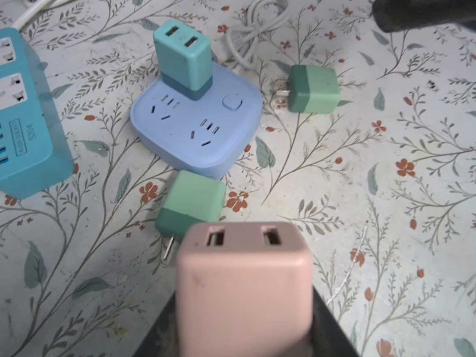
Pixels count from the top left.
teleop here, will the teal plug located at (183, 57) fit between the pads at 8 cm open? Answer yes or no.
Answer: Yes.
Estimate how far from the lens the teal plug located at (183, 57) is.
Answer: About 18.0 cm.
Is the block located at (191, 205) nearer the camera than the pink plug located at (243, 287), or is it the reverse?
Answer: The pink plug.
